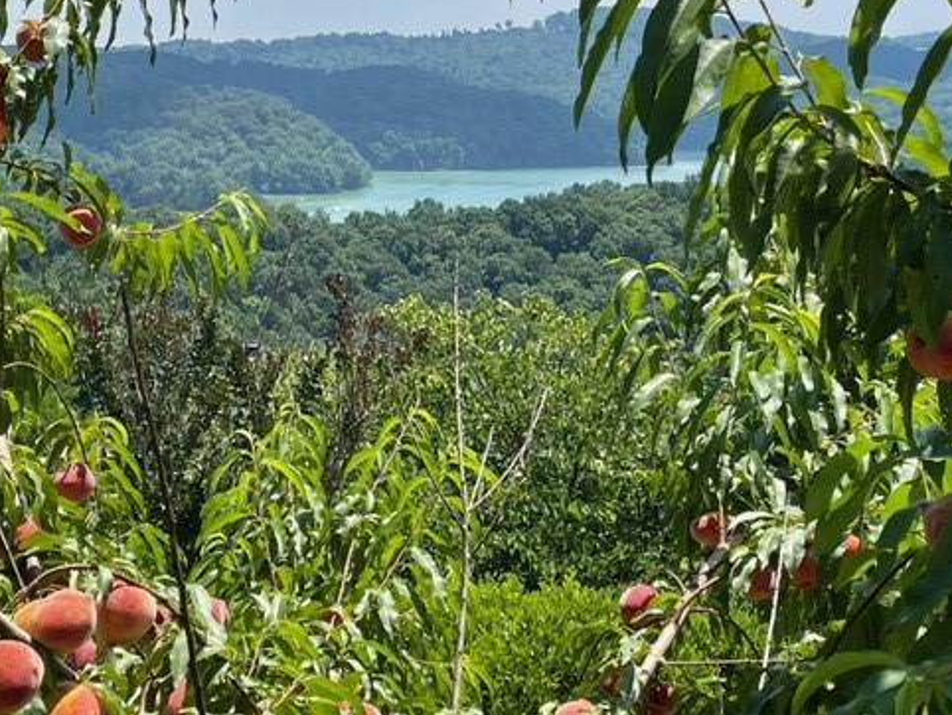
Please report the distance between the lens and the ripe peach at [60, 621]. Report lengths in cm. The depth is 187.4 centimetres.
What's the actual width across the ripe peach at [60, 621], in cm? Somewhere near 6.7 centimetres.
